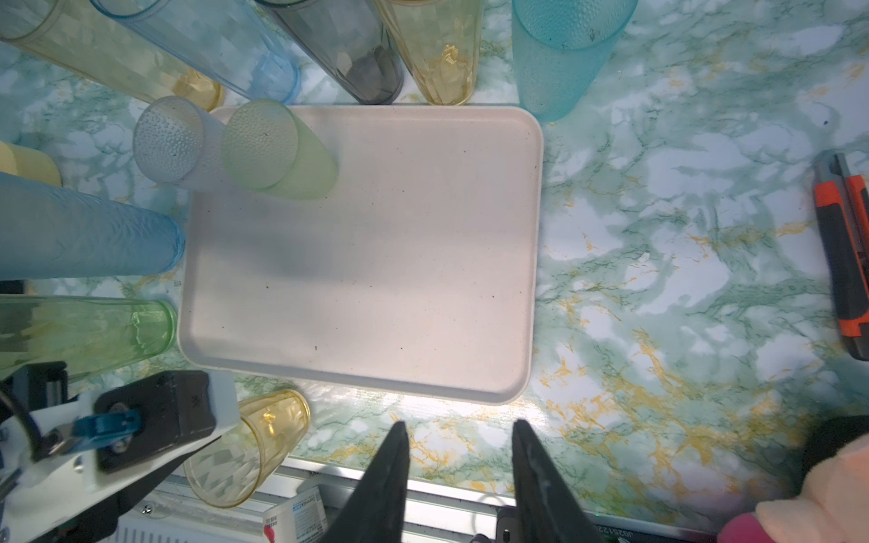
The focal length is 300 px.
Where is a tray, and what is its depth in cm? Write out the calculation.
Position in the image: (376, 235)
Edges: (188, 234), (535, 257)
Apparent size = √((535 - 188)² + (257 - 234)²) = 348 px
True size ≈ 38.5 cm
Depth = focal length · true size / apparent size = 300 · 38.5 / 348 = 33.2 cm
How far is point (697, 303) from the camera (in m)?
0.280
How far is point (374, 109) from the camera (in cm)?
31.7
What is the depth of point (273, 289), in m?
0.333
